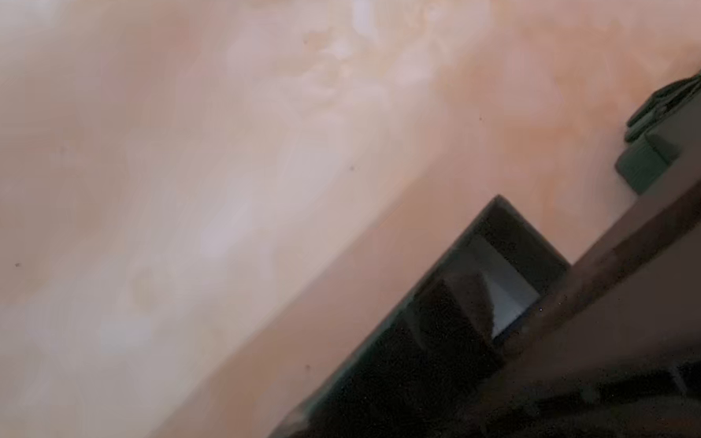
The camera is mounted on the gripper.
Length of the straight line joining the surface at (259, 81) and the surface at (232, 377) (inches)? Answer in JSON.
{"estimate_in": 2.9}

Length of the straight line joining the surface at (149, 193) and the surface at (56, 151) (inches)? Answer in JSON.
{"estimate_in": 0.9}

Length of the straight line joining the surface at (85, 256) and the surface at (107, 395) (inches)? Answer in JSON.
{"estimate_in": 1.2}

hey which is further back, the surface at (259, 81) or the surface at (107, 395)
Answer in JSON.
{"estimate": "surface at (259, 81)"}

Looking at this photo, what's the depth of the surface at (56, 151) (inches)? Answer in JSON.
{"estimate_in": 5.7}

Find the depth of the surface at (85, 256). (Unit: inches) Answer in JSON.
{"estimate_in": 5.4}

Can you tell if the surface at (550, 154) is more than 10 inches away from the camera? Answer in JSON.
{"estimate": false}

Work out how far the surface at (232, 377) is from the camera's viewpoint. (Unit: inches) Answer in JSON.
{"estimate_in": 5.1}

